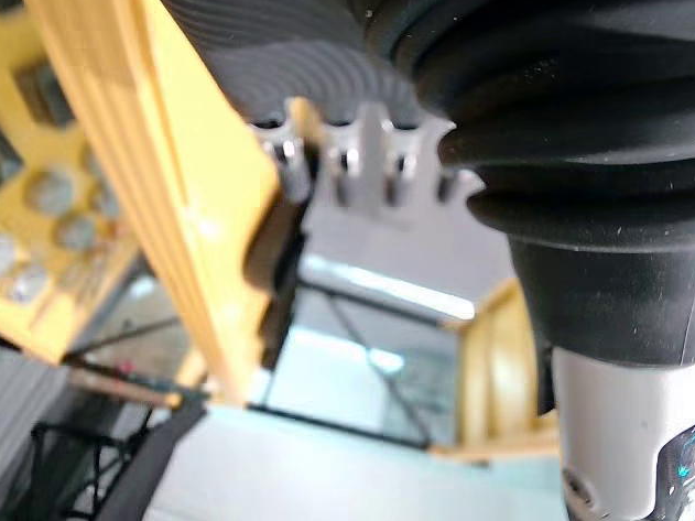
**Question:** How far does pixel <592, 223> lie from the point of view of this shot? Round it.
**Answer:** Approx. 0.05 m.

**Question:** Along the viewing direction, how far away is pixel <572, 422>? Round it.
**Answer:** Approx. 0.08 m.

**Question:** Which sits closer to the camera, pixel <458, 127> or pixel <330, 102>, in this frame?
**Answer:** Pixel <458, 127>.

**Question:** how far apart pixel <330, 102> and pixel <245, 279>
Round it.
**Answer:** Approx. 0.42 m.

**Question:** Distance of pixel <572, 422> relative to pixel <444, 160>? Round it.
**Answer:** Approx. 0.07 m.

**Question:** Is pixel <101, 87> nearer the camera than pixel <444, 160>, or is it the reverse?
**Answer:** Pixel <444, 160>.

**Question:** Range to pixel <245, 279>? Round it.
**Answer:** Approx. 0.49 m.

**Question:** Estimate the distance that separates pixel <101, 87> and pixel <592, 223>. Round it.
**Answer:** Approx. 0.25 m.

